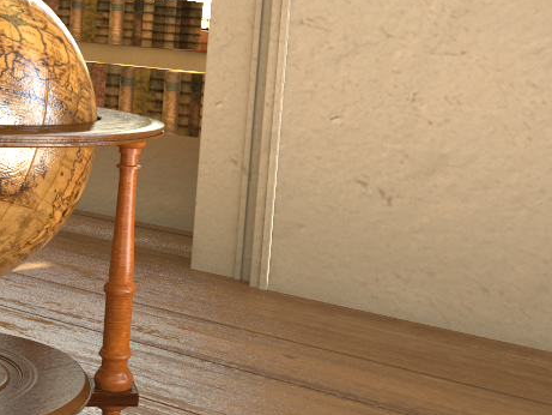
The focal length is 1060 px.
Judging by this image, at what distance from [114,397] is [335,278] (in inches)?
89.7

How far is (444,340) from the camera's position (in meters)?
4.73

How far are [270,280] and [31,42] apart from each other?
2.93 m

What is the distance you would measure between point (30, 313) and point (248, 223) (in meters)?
1.37

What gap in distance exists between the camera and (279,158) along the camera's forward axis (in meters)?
5.27

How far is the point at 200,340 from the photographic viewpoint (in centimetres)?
438

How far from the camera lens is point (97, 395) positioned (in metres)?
3.02

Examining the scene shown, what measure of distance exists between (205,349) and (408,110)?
150cm

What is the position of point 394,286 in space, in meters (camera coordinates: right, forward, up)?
(0.55, 5.03, -0.36)

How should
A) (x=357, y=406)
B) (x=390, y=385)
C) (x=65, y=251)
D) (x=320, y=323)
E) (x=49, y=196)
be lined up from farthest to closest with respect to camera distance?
(x=65, y=251) → (x=320, y=323) → (x=390, y=385) → (x=357, y=406) → (x=49, y=196)

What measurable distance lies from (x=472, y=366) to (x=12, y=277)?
87.7 inches

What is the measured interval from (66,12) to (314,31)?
191 centimetres

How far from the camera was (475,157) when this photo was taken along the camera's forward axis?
4.78 meters

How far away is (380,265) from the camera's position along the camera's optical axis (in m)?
5.06

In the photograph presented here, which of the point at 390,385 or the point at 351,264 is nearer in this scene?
the point at 390,385

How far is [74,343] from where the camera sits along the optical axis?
4.17m

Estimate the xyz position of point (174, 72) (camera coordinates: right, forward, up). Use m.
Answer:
(-0.58, 5.95, 0.76)

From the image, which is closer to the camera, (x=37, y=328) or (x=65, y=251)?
(x=37, y=328)

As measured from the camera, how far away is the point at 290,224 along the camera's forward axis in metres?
5.28

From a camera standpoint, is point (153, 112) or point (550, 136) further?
point (153, 112)

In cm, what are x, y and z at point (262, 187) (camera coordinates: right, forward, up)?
(-7, 533, 10)

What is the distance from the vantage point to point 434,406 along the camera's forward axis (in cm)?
384

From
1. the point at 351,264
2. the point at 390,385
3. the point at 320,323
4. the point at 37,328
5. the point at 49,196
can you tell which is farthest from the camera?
the point at 351,264
